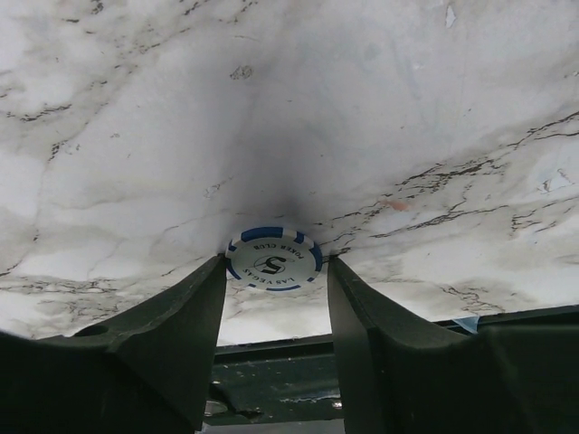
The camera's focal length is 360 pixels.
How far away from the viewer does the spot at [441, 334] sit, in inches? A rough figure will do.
3
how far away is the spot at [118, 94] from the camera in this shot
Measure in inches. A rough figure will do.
4
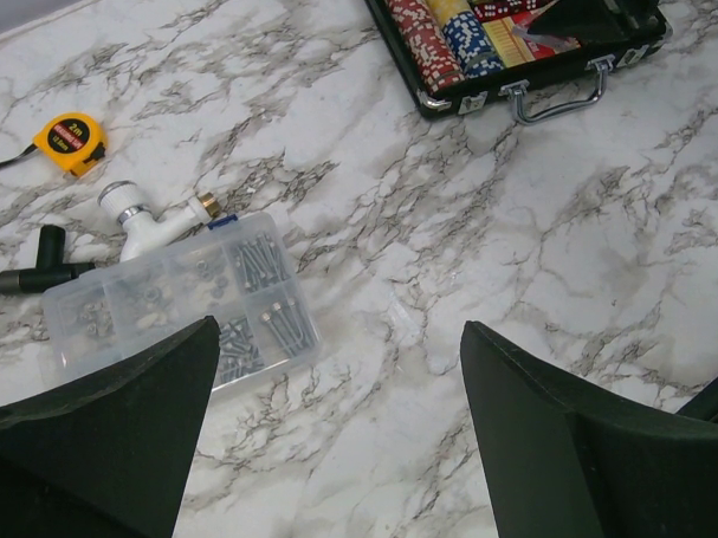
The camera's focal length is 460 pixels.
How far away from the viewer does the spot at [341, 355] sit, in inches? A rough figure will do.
16
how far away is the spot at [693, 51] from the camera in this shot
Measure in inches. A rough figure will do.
21
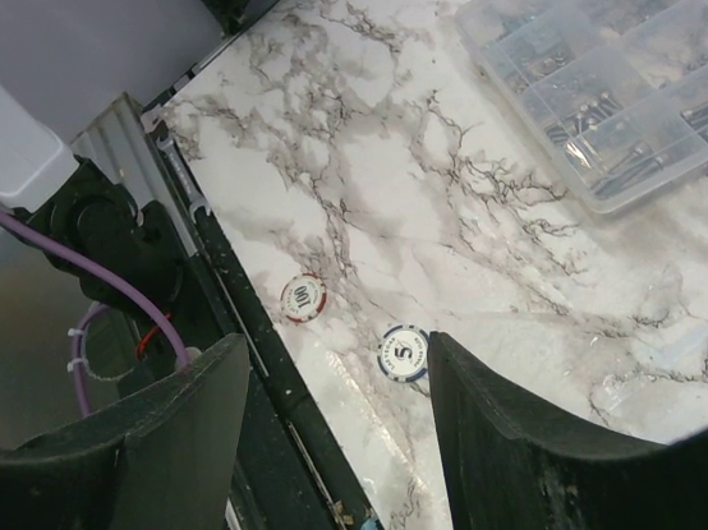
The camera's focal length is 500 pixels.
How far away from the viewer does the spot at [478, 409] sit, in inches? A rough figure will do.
3
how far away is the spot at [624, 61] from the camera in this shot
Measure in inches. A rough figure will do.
12
